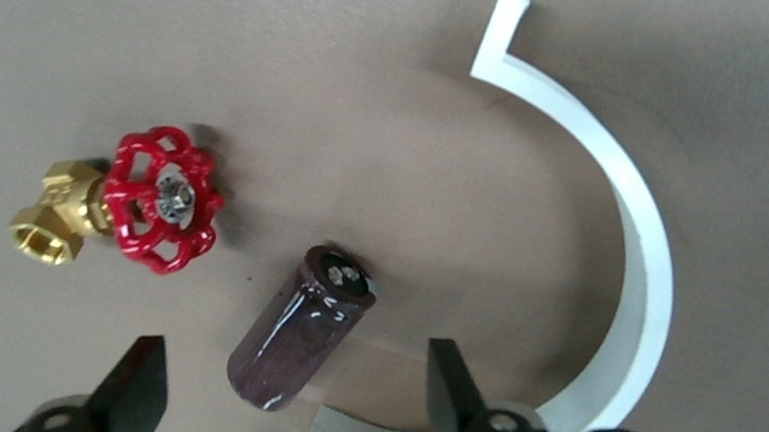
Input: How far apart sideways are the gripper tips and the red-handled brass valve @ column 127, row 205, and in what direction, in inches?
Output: left by 2.1 inches
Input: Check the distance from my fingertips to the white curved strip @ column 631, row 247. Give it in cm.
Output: approx. 11.3 centimetres
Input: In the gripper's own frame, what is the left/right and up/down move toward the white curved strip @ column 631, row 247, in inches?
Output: right by 4.2 inches, up by 1.4 inches
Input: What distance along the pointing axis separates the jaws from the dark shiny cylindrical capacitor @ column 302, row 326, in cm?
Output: approx. 2.6 centimetres
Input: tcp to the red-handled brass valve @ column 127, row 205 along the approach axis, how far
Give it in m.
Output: approx. 0.013 metres
